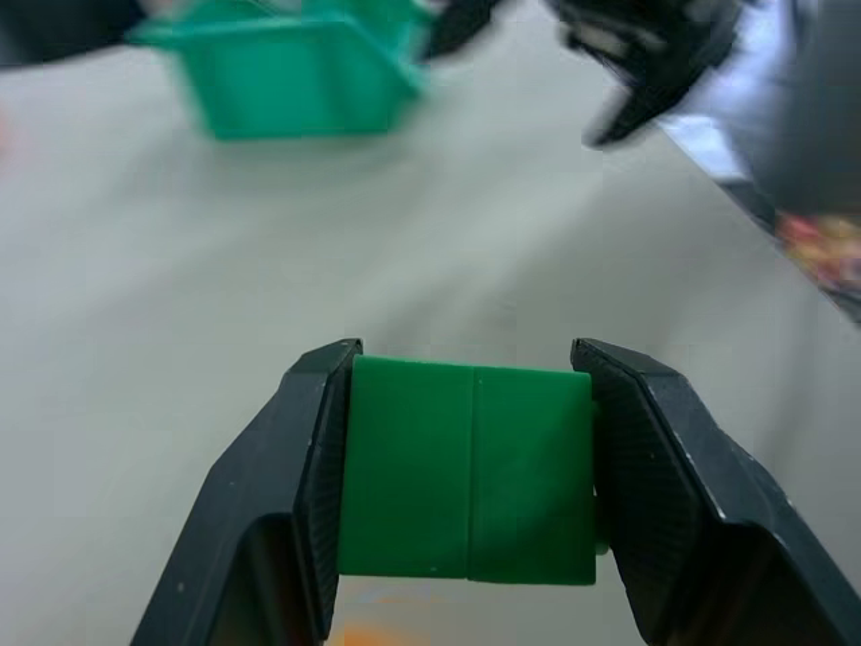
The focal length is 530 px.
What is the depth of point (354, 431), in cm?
8.3
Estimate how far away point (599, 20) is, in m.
0.22
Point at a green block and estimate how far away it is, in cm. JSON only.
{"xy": [467, 470], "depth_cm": 8.1}
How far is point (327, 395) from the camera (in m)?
0.08
